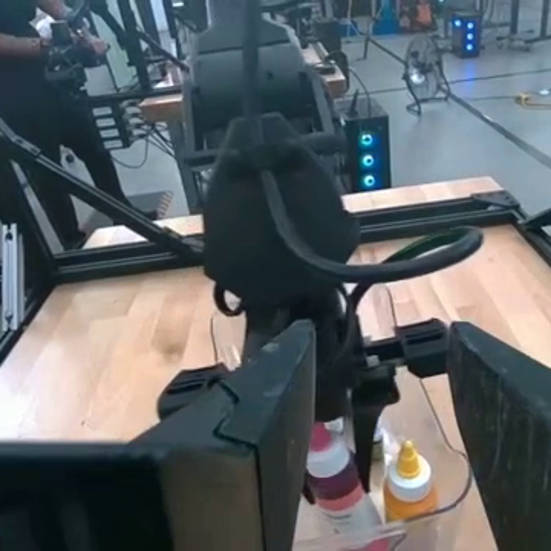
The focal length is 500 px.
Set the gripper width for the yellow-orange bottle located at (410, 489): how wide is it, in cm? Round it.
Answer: 3
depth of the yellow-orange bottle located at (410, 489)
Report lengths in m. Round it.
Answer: 0.31
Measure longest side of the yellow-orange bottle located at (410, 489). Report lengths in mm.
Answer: 44
